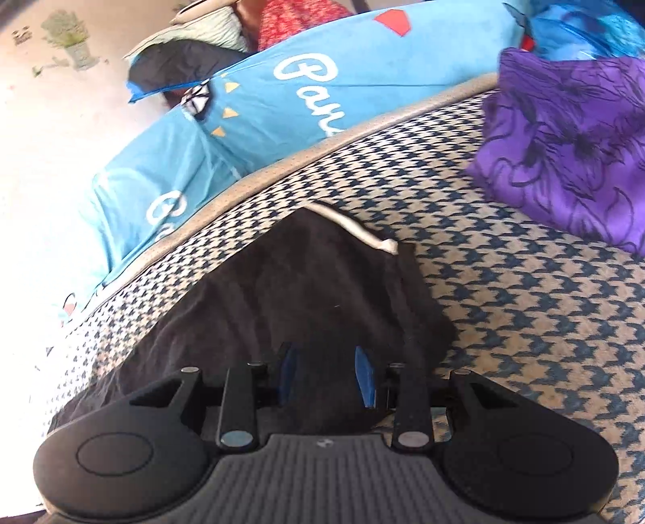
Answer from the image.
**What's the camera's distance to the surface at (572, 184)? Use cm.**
15 cm

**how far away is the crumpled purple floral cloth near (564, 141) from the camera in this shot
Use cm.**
16 cm

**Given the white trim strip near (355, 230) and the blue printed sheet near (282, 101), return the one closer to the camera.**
The white trim strip

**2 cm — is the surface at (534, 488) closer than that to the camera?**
No

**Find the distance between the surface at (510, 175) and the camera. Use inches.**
6 in

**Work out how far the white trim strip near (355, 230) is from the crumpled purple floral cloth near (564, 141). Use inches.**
8 in

